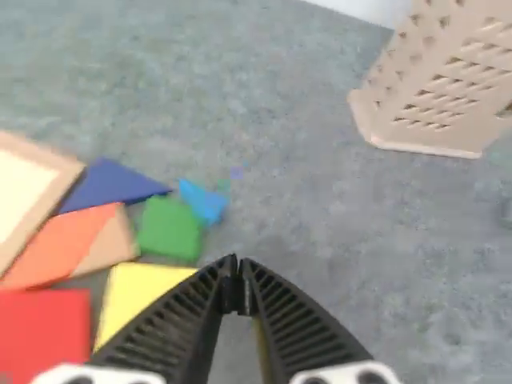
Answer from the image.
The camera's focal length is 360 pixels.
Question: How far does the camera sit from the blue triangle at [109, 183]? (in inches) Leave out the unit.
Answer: 8.7

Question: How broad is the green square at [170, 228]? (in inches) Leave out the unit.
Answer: 1.4

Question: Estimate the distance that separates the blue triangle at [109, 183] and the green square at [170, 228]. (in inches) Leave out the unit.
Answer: 1.8

